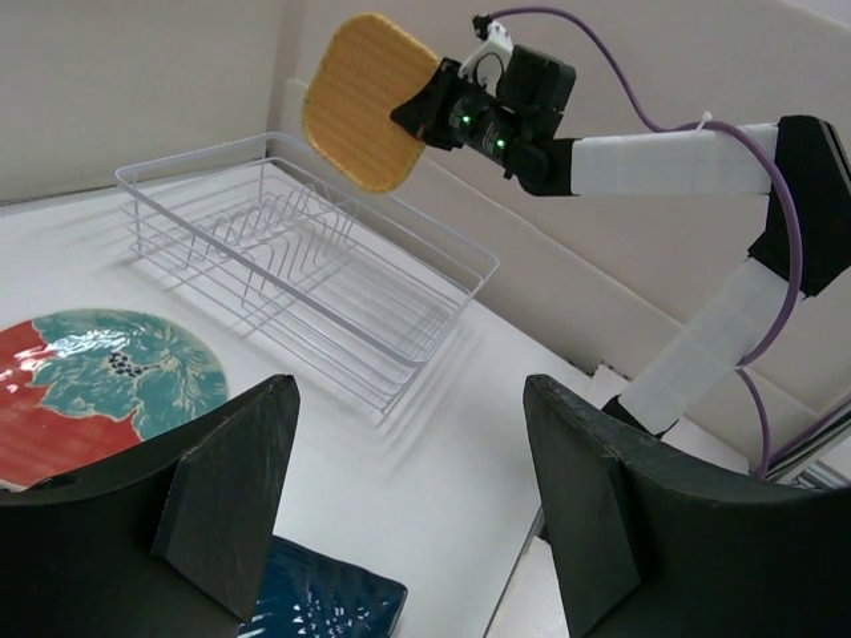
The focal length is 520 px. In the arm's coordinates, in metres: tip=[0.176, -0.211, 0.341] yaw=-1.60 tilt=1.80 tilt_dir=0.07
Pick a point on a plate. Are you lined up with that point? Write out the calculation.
Plate: at (96, 382)
Spot straight below the gripper: below the picture
Offset right in the picture: about -0.199 m
Offset up in the picture: about 0.241 m
Picture right, in the arm's axes = (cos(yaw), sin(yaw)) = (cos(-1.60), sin(-1.60)) = (-0.029, -1.000)
Picture up, in the arm's axes = (-sin(yaw), cos(yaw)) = (1.000, -0.029)
Move = offset right * picture right + offset up * picture up = -0.199 * (-0.029, -1.000) + 0.241 * (1.000, -0.029) = (0.247, 0.192) m
Goal = tip + move = (0.176, -0.211) + (0.247, 0.192) = (0.423, -0.019) m
Distance to move = sqrt(0.247^2 + 0.192^2) = 0.313 m
Lined up (within 0.02 m)? 0.313 >= 0.02, so no
